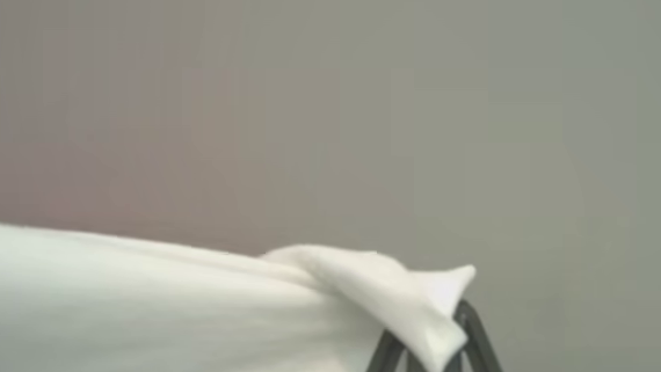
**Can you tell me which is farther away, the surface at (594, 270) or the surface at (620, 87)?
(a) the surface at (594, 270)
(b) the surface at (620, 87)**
a

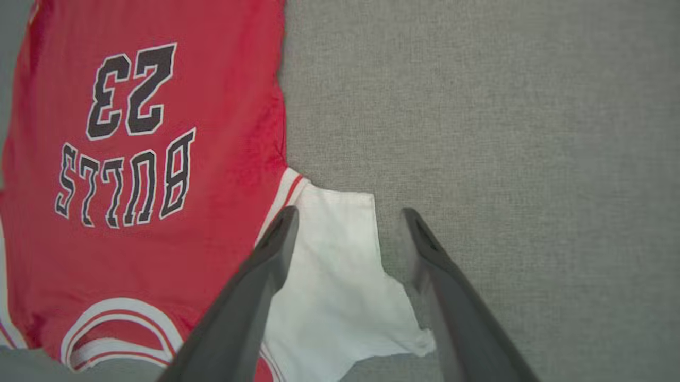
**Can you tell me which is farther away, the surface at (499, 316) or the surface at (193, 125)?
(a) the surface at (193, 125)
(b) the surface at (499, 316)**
a

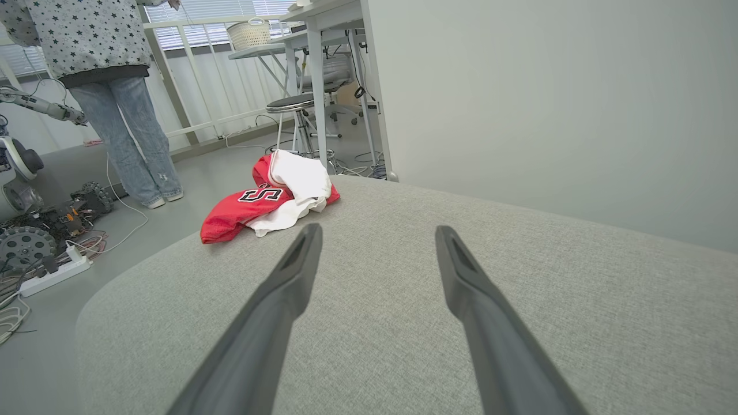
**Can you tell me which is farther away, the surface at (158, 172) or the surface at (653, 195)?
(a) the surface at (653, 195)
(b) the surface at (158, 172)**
b

